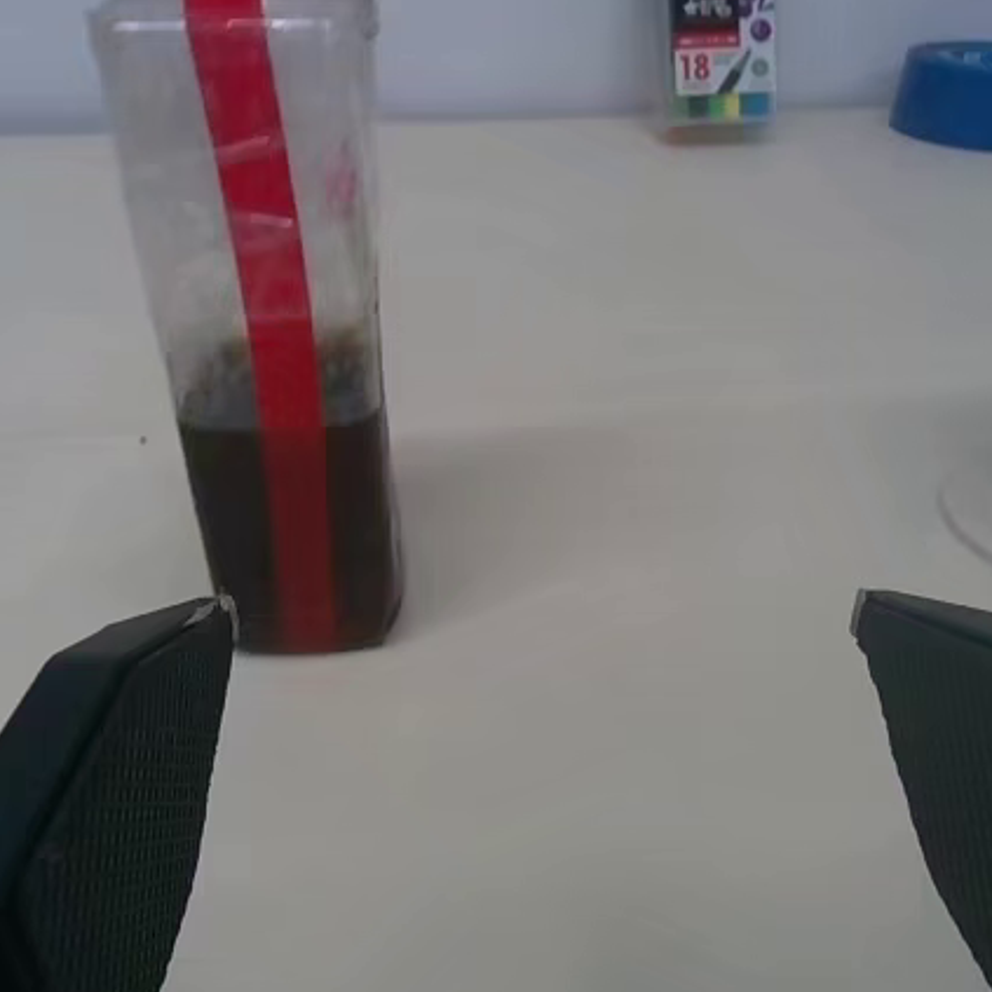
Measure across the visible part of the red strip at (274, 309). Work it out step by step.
Physical size ≈ 1.1 cm
Edges: (247, 314), (310, 304)
Size in pixels = sqrt((310 - 247)^2 + (314 - 304)^2) = 64 px
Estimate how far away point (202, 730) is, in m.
0.092
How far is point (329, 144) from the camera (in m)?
0.154
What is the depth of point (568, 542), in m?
0.248
